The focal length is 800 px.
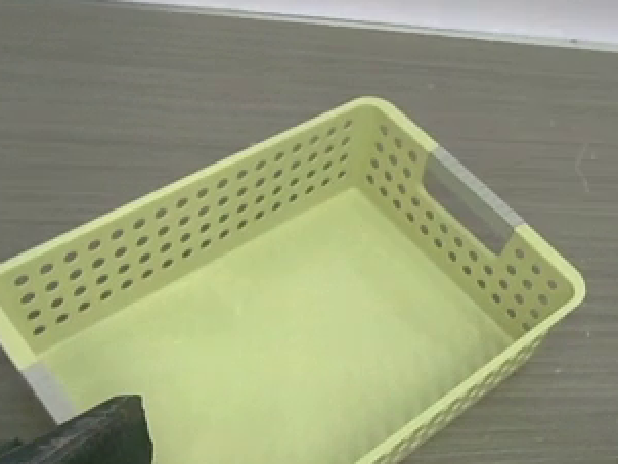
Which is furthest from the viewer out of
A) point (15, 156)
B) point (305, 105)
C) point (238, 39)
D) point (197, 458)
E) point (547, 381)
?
point (238, 39)

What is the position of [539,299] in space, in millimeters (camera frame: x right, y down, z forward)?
(148, 43, 503)

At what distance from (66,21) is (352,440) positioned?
439 millimetres

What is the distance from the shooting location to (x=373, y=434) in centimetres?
48.6

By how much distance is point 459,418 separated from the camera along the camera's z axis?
50.2cm

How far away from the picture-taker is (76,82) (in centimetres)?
66.6

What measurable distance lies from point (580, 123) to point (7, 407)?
507 millimetres

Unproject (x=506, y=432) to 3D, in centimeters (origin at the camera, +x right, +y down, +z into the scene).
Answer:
(12.7, 12.9, 49.8)

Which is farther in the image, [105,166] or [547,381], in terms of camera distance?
[105,166]

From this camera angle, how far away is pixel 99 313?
0.52 m

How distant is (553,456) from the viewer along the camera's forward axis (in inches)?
19.28

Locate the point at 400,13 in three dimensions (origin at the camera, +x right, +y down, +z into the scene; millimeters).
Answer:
(87, -203, 773)

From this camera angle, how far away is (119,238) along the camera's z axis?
48.7 cm

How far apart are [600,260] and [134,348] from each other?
0.35 metres

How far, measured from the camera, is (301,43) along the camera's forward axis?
725 mm

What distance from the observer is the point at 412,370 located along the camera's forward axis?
0.52 m

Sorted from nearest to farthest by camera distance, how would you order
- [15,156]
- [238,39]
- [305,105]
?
[15,156] < [305,105] < [238,39]

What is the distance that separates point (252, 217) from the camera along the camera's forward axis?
0.56 meters

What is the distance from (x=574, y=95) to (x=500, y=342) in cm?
29.3

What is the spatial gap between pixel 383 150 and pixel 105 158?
0.676 feet

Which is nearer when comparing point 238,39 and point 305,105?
point 305,105

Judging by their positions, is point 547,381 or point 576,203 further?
point 576,203

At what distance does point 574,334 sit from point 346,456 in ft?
0.63
